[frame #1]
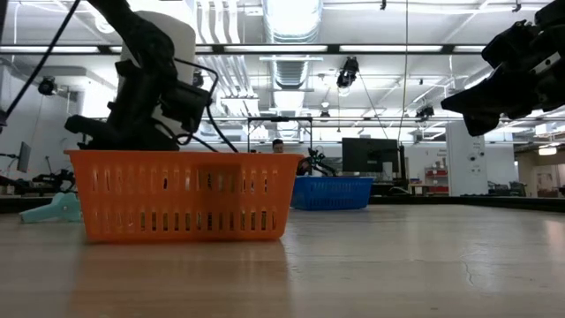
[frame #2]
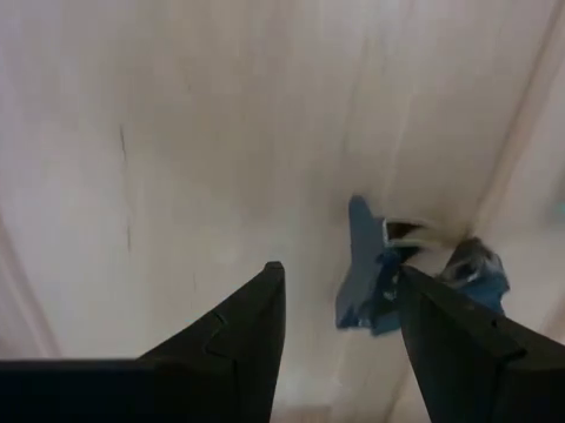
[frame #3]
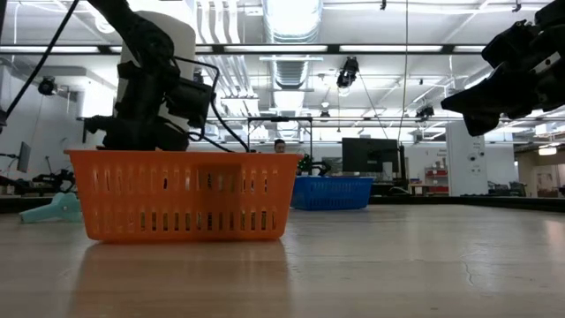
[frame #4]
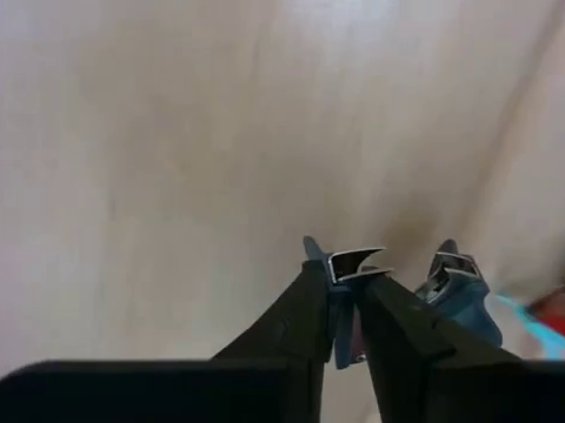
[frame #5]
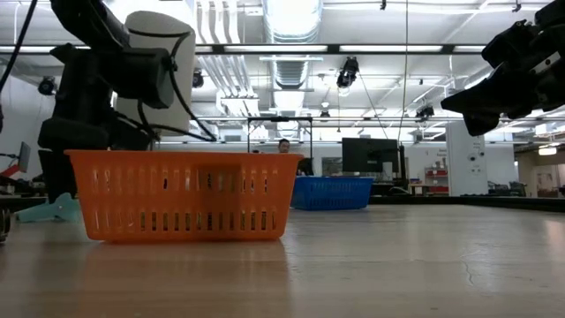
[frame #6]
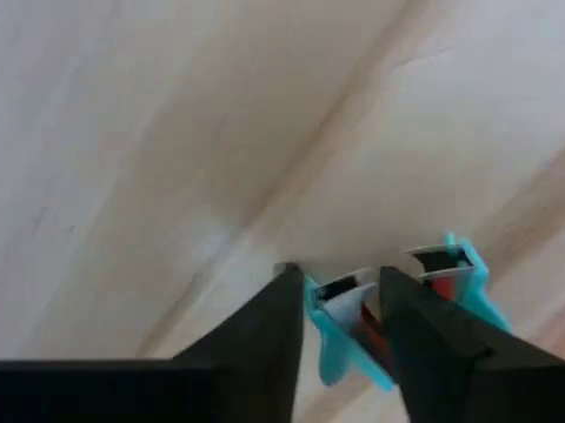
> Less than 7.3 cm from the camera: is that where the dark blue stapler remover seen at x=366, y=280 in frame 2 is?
nope
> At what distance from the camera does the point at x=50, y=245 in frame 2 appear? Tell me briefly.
About 11.9 cm from the camera.
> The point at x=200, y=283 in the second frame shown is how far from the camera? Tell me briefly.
It's roughly 12.9 cm from the lens.
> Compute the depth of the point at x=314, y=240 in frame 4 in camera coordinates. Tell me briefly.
I'd estimate 12.0 cm.
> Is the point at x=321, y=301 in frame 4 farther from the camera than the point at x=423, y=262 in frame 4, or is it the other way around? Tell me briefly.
The point at x=423, y=262 in frame 4, by depth.
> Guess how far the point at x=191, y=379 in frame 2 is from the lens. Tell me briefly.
It's about 4.4 cm away.
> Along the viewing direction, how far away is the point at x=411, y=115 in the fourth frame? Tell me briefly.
Somewhere near 10.7 cm.
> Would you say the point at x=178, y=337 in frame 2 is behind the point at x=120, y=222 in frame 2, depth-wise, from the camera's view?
nope
